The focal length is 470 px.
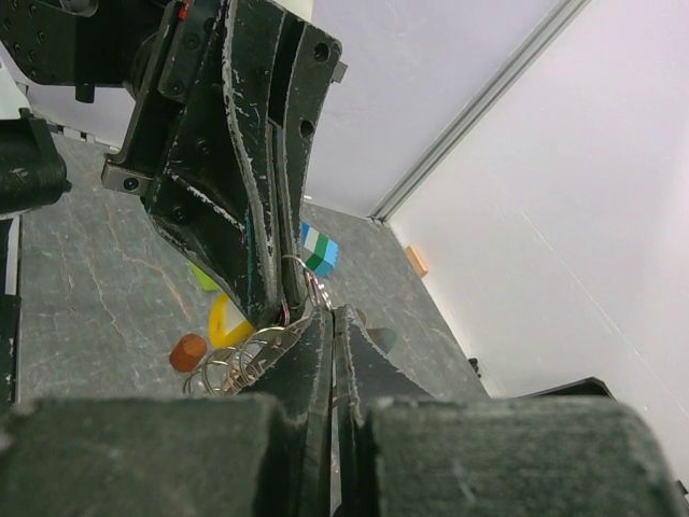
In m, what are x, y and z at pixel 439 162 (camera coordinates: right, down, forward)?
(0.206, -0.208, 1.008)

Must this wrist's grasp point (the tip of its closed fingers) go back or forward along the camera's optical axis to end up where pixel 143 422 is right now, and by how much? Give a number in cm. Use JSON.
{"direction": "back", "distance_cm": 11.7}

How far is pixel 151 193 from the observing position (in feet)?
0.63

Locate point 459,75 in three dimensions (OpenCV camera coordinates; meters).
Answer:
(0.216, -0.344, 0.877)

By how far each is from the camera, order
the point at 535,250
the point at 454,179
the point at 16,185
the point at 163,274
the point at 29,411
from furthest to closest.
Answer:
the point at 454,179 → the point at 535,250 → the point at 163,274 → the point at 16,185 → the point at 29,411

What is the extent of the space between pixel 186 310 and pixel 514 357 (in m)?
0.58

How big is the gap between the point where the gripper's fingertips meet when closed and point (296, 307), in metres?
0.01

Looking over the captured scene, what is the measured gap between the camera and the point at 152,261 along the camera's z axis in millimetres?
552

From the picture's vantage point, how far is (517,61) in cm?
88.6

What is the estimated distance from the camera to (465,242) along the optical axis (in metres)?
0.93

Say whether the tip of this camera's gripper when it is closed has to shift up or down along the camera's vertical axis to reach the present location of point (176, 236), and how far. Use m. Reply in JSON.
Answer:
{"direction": "up", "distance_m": 0.026}

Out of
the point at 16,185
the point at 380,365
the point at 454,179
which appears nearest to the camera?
the point at 380,365

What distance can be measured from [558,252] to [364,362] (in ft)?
2.60

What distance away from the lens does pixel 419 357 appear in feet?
2.52

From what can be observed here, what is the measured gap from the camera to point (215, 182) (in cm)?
18.3

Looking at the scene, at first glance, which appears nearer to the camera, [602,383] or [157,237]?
[157,237]

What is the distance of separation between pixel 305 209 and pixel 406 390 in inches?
31.31

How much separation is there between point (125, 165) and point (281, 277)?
8.8cm

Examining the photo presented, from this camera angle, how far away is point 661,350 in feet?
2.20

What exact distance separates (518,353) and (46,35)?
0.80 meters

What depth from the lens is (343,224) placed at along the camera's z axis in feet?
3.01

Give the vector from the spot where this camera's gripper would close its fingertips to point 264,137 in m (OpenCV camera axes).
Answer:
(-0.026, -0.061, 0.018)

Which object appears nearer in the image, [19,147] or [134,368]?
[19,147]

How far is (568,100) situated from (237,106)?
0.82 m

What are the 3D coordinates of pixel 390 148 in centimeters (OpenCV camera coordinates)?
(9.4, -22.7, 95.9)

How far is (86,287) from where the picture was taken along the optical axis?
0.47 meters

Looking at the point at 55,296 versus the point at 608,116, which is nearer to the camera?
the point at 55,296
